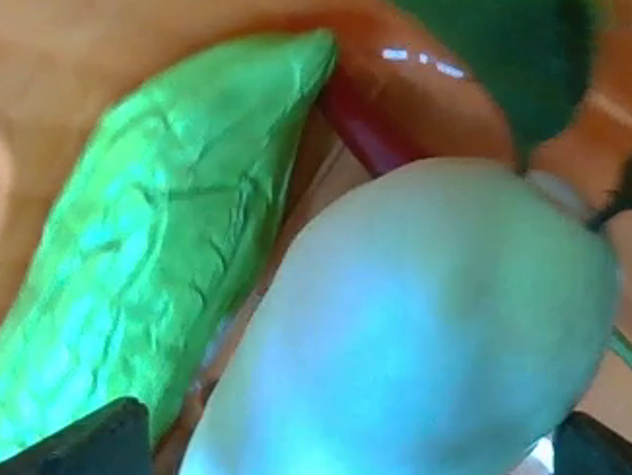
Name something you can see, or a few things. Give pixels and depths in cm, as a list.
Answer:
- white radish [403, 374]: 13.7 cm

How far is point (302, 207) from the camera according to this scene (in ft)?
0.63

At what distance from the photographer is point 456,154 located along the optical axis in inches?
7.14

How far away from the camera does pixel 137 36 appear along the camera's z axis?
154 millimetres

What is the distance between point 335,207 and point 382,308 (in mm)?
23

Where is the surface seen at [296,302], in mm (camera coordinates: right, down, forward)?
(-3, 12, 146)

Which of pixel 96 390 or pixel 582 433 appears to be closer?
pixel 582 433

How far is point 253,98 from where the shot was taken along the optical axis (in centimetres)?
16.0

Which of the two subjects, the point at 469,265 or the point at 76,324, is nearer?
the point at 469,265

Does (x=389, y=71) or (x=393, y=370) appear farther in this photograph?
(x=389, y=71)

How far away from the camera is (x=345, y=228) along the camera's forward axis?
0.15 meters

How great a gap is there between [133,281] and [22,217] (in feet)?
0.10

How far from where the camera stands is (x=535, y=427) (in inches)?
5.55

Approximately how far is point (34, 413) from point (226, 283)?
0.05m

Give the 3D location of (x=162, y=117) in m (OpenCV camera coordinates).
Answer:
(-0.029, -0.022, 0.163)

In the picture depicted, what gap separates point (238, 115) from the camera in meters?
0.16

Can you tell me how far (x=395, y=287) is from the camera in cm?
13.7

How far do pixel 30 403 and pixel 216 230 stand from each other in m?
0.06
